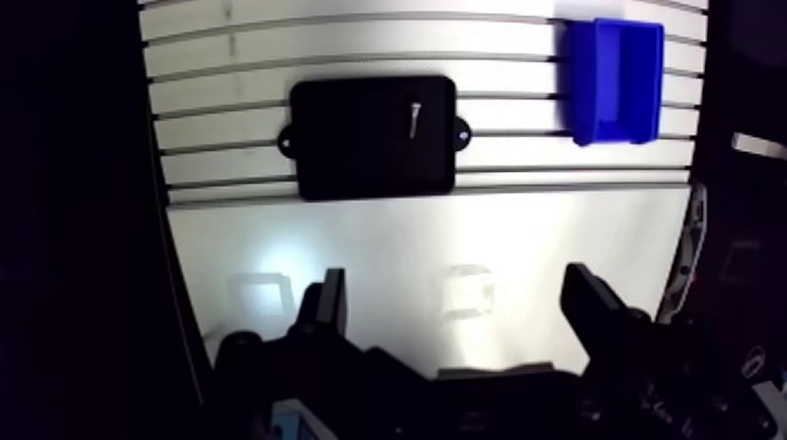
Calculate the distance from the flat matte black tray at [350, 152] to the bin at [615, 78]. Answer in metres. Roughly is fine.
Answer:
0.38 metres
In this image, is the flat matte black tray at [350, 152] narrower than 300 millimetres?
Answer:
yes
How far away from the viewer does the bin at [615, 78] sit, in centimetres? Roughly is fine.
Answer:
53 centimetres
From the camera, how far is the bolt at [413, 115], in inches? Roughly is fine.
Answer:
21 inches
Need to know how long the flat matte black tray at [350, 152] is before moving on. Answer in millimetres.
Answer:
244 millimetres
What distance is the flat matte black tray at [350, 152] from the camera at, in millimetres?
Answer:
554 millimetres
